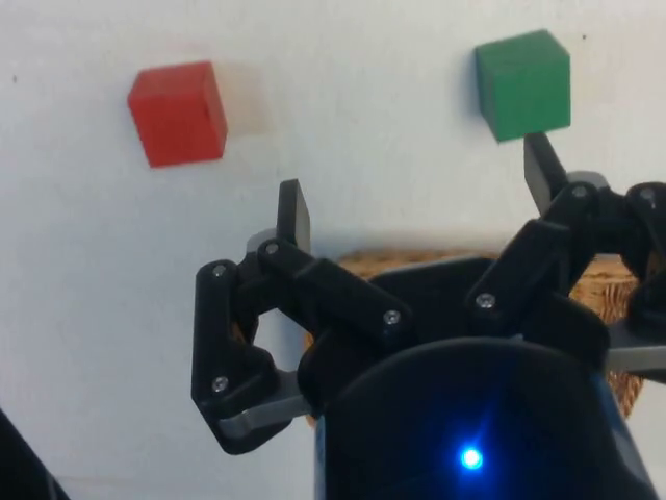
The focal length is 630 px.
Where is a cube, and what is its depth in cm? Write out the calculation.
Location: (523, 72)
Edge pixels: (479, 95), (569, 74)
Apparent span = sqrt((569 - 479)**2 + (95 - 74)**2) = 92 px
Physical span ~ 6.0 cm
Distance from the camera = focal length * physical span / apparent span = 630 * 6.0 / 92 = 41.1 cm
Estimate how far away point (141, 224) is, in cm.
51.0
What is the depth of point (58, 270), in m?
0.533
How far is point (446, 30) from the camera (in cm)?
42.8
